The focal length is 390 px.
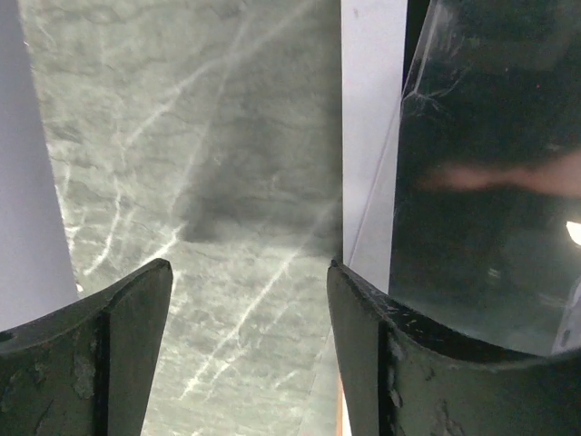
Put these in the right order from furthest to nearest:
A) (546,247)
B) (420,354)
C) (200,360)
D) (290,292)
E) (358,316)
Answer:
1. (200,360)
2. (290,292)
3. (546,247)
4. (358,316)
5. (420,354)

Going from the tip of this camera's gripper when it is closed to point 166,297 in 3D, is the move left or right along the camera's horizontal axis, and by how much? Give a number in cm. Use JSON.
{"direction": "left", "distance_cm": 2.9}

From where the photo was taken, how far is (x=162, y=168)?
0.478 feet

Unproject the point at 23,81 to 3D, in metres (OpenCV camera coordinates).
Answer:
(-0.100, -0.051, 0.139)

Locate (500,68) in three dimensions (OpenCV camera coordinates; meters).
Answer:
(0.055, -0.039, 0.106)

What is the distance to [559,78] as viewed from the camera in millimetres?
105

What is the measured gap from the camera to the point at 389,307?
0.10m

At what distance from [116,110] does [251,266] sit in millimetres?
78

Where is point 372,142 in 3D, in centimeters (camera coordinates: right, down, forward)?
(2.5, -2.4, 12.4)

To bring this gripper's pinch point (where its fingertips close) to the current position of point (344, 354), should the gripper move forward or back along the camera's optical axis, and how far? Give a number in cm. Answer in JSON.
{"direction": "back", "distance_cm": 2.6}

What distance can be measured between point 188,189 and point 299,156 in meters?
0.05

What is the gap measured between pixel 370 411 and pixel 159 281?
0.257 feet

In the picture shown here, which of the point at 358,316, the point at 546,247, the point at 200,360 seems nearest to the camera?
the point at 358,316

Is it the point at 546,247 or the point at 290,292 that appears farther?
the point at 290,292

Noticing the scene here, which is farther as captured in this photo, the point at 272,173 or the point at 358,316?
the point at 272,173

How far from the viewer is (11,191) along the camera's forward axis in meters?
0.16

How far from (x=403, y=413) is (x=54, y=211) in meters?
0.16

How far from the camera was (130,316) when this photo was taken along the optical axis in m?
0.10

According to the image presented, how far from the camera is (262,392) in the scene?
0.20 metres

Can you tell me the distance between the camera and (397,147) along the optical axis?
0.12 meters

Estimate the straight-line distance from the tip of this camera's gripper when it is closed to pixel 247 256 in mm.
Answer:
10

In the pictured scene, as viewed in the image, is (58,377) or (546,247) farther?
(546,247)

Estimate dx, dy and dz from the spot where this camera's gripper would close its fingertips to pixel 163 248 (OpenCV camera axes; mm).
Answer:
(-38, -5, 17)

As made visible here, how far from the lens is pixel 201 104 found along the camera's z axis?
0.13 meters

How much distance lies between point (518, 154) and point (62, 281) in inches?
8.02

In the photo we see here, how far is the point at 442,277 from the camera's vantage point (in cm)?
14.3

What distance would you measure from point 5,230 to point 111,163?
64 mm
